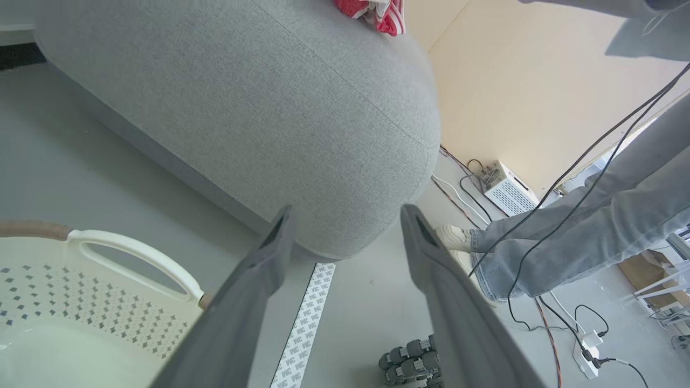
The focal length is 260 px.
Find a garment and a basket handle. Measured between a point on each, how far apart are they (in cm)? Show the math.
Garment: pixel (633, 210), depth ~ 51.2 cm
Basket handle: pixel (80, 237), depth ~ 20.9 cm
Gap across the image ~ 82.9 cm
Depth gap = 51.2 - 20.9 = 30.3 cm
Straight-line distance = sqrt(gap across the image**2 + depth gap**2) = sqrt(82.9**2 + 30.3**2) = 88.3 cm
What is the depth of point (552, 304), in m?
1.074
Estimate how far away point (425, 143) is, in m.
0.363
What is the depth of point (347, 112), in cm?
31.7
